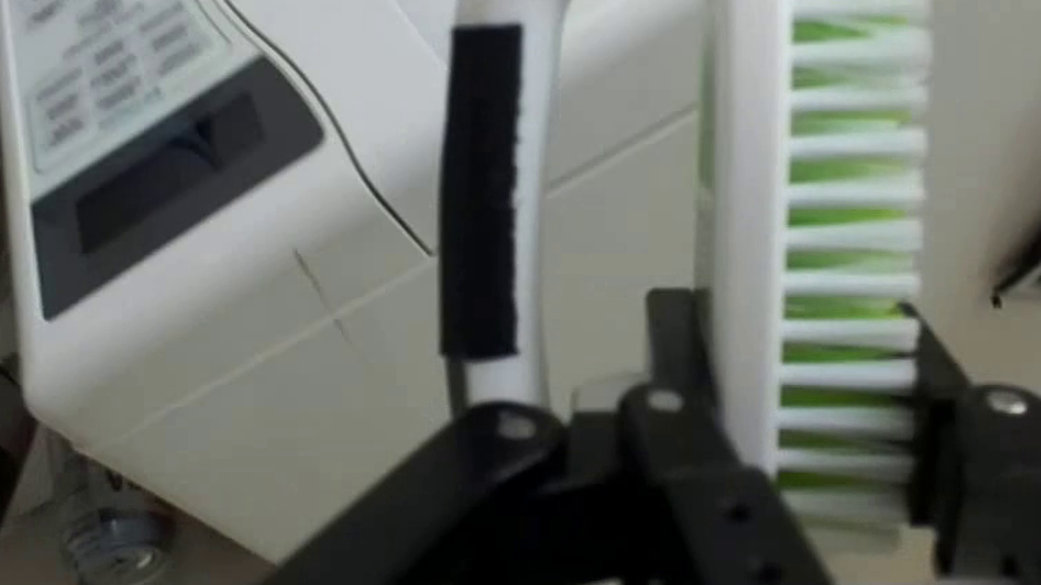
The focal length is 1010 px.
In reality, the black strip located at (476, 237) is 1.0 centimetres wide.
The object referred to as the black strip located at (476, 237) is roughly 4.6 centimetres long.
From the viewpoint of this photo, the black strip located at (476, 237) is 14.1 centimetres away.
